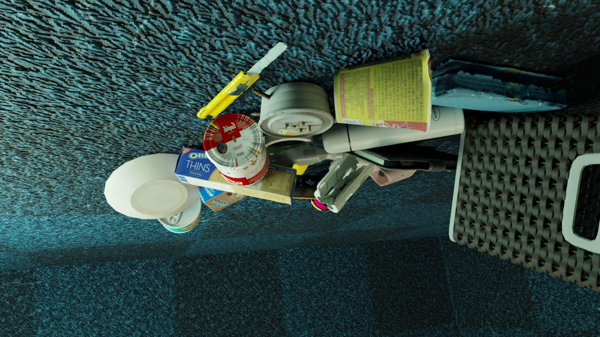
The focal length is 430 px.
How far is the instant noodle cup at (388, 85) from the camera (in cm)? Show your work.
Opposite edges: (333, 90), (431, 90)
Actual span across the view ≈ 12.1 cm
Span in pixels = 431 − 333 = 98 px
Depth = focal length × actual span / span in pixels = 430 × 12.1 / 98 = 53.1 cm
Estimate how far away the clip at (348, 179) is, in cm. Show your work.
Opposite edges: (360, 158), (322, 203)
Actual span across the view ≈ 12.0 cm
Span in pixels = √((360 − 322)² + (203 − 158)²) = 59 px
Depth = focal length × actual span / span in pixels = 430 × 12.0 / 59 = 87.5 cm
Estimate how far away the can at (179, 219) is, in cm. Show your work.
Opposite edges: (158, 220), (201, 200)
Actual span across the view ≈ 10.7 cm
Span in pixels = √((201 − 158)² + (220 − 200)²) = 47 px
Depth = focal length × actual span / span in pixels = 430 × 10.7 / 47 = 97.9 cm
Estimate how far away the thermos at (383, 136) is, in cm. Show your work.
Opposite edges: (323, 140), (464, 116)
Actual span across the view ≈ 23.5 cm
Span in pixels = √((464 − 323)² + (140 − 116)²) = 143 px
Depth = focal length × actual span / span in pixels = 430 × 23.5 / 143 = 70.7 cm
